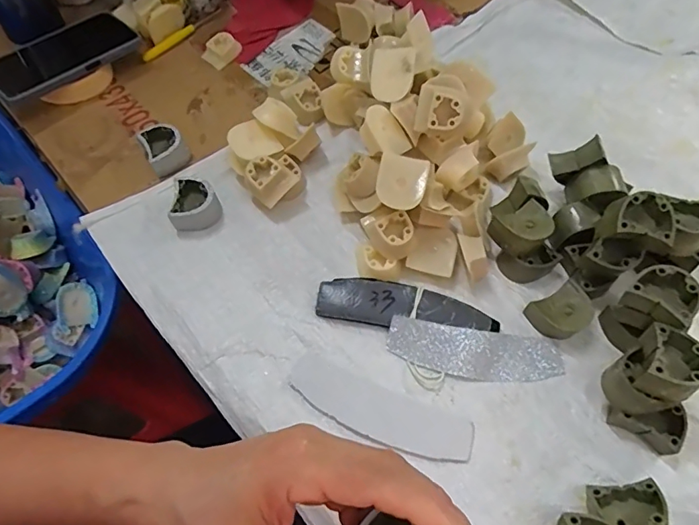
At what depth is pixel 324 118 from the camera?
21.33 inches

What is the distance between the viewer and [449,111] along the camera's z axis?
16.48 inches

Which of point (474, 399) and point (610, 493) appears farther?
point (474, 399)

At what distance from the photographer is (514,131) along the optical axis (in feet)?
1.61

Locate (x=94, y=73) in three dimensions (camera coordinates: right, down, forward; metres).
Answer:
(-0.288, -0.213, 0.540)

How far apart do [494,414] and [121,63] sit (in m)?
0.56

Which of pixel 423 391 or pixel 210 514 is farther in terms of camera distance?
pixel 423 391

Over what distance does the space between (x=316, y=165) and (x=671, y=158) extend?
36.5 centimetres

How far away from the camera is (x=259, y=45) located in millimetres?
601

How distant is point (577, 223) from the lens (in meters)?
0.43

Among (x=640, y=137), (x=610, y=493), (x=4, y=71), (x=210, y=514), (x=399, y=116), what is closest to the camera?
(x=210, y=514)

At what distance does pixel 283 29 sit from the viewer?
609 millimetres

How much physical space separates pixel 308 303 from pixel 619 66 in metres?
0.44

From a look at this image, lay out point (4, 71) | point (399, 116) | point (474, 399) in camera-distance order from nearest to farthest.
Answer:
point (474, 399)
point (399, 116)
point (4, 71)

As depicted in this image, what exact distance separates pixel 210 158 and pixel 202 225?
8.6 centimetres

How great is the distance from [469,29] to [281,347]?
0.47 meters

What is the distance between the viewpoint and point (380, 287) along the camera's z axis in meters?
0.43

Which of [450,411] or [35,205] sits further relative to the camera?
[35,205]

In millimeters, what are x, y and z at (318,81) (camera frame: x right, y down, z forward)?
(-38, -222, 588)

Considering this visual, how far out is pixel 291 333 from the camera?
0.41 metres

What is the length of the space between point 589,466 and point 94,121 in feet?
1.90

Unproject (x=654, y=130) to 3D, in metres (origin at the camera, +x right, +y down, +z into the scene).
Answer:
(0.319, -0.138, 0.502)

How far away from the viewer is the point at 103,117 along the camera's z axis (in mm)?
534
